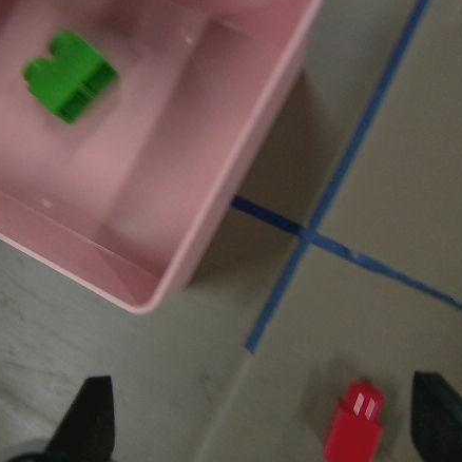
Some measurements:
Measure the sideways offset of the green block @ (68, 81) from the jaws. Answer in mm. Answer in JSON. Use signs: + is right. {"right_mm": -140}
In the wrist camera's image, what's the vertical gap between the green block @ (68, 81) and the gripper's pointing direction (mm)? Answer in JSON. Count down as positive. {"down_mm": -134}
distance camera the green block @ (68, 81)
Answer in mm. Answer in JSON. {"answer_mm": 403}
